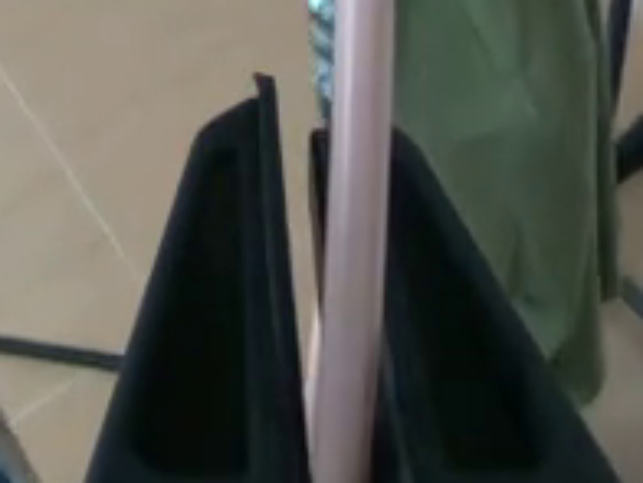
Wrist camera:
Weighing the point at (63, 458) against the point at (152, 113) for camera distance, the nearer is the point at (63, 458).
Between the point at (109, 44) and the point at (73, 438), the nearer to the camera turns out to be the point at (73, 438).
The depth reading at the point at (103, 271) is 1.3 meters.
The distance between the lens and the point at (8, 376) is 1.2 meters.
